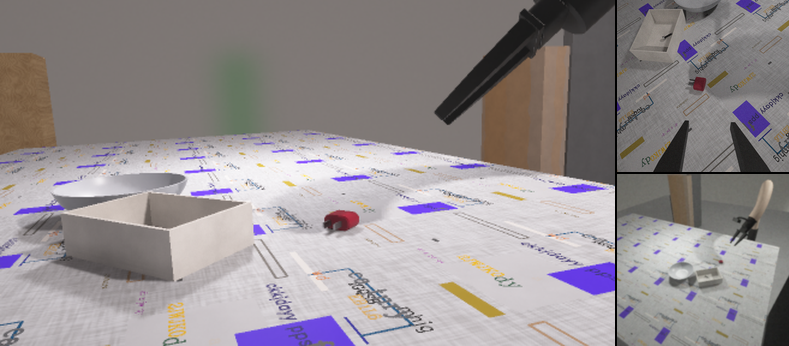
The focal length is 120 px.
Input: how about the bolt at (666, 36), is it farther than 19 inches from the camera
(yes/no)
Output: No
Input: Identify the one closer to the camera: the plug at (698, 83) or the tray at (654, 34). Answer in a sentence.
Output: It looks like the plug is nearer.
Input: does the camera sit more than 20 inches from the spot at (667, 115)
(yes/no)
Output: No
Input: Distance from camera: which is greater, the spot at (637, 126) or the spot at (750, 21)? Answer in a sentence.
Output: The spot at (750, 21) is the more distant one.
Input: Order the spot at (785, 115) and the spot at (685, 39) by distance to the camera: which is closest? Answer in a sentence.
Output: The spot at (785, 115) is the nearer one.
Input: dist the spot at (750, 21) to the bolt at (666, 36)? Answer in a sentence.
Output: They're about 9.4 inches apart.
